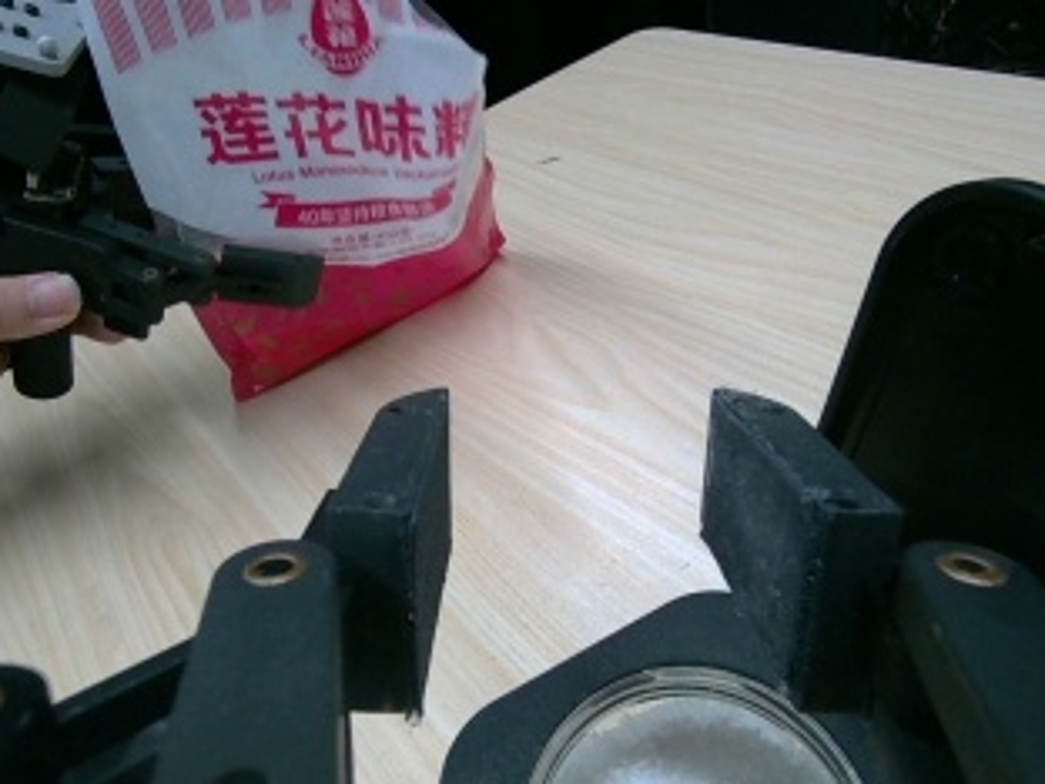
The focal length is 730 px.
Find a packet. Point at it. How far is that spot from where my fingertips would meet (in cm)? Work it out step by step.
Where the fingertips would meet: at (575, 444), depth ≈ 11.2 cm
Packet: at (299, 105), depth ≈ 25.6 cm
Ahead = object depth − fingertip depth = 25.6 − 11.2 = 14.4 cm
Right of the fingertips ≈ -8.6 cm
Down from the fingertips ≈ -11.1 cm
Straight-line distance = √(ahead² + right² + down²) = √(14.4² + (-8.6)² + (-11.1)²) = 20.1 cm
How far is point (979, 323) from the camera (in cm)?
10.0
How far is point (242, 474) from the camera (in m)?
0.32
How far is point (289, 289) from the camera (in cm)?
29.1
